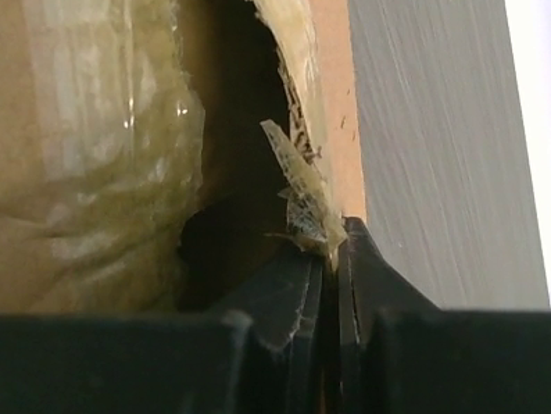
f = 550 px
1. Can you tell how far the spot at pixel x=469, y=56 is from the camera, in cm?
Approximately 44.8 centimeters
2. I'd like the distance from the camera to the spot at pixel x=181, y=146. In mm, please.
Approximately 101 millimeters
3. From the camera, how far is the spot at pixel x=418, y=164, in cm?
Approximately 40.5 centimeters
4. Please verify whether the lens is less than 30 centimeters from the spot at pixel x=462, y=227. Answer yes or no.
No
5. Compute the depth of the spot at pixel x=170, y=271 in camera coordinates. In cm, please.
Approximately 10.4 centimeters
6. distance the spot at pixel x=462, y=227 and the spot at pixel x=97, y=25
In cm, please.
Approximately 44.1 centimeters
